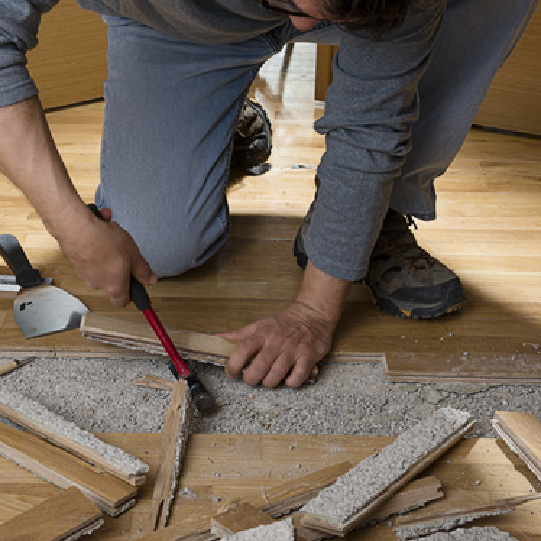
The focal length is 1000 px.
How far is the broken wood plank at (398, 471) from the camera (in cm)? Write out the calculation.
Endpoints: (311, 528), (466, 412)
Real span ≈ 28.8 cm
Apparent span = √((466 − 311)² + (528 − 412)²) = 194 px
Depth = focal length × real span / apparent span = 1000 × 28.8 / 194 = 148.5 cm
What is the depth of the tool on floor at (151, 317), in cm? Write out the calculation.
Endpoints: (88, 206), (213, 411)
Real span ≈ 40.7 cm
Apparent span = √((213 − 88)² + (411 − 206)²) = 240 px
Depth = focal length × real span / apparent span = 1000 × 40.7 / 240 = 169.6 cm
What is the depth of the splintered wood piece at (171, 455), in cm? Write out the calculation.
Endpoints: (185, 381), (154, 531)
Real span ≈ 24.0 cm
Apparent span = √((185 − 154)² + (531 − 381)²) = 153 px
Depth = focal length × real span / apparent span = 1000 × 24.0 / 153 = 156.9 cm
